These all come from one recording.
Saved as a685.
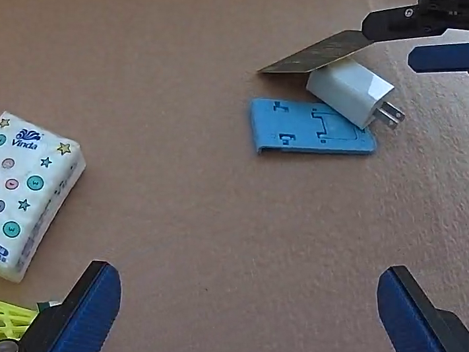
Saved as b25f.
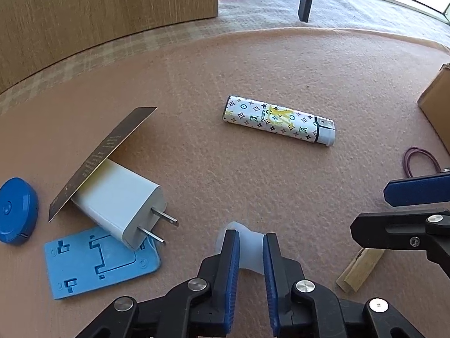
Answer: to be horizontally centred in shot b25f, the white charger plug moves right.
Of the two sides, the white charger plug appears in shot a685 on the right.
